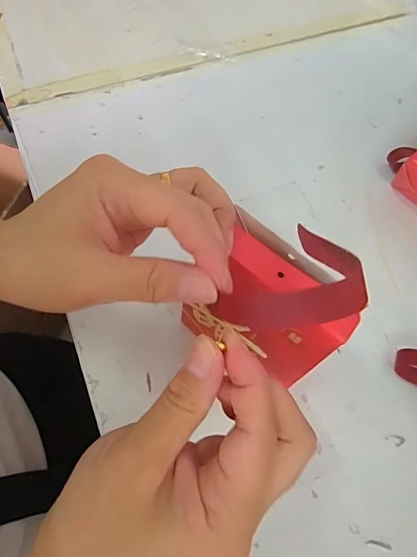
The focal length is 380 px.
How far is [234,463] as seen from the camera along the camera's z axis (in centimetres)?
14.9

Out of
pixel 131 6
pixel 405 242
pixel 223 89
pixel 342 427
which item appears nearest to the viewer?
pixel 342 427

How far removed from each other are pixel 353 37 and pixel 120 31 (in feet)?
0.981

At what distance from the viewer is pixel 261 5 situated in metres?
0.484

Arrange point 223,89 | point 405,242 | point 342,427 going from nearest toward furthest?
point 342,427
point 405,242
point 223,89

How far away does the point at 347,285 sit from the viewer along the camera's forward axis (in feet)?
0.424

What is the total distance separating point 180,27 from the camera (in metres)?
0.440

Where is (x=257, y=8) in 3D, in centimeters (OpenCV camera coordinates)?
(6.8, -37.7, 48.3)

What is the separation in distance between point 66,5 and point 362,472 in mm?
585

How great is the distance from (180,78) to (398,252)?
0.291 m

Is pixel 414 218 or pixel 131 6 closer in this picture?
pixel 414 218

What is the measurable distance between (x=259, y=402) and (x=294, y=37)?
472mm

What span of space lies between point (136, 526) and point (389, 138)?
1.337 ft

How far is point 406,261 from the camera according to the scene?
34.2 centimetres

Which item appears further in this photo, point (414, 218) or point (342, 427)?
point (414, 218)

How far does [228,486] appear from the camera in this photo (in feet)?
0.482

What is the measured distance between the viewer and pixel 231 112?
39.3 cm

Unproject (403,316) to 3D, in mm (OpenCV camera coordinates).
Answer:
(158, 26, 324)

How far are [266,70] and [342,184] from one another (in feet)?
0.564

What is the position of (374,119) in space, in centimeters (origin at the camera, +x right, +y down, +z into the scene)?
(18.1, -17.9, 40.5)

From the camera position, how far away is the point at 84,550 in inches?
5.97

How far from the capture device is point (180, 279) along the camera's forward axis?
15.3 centimetres
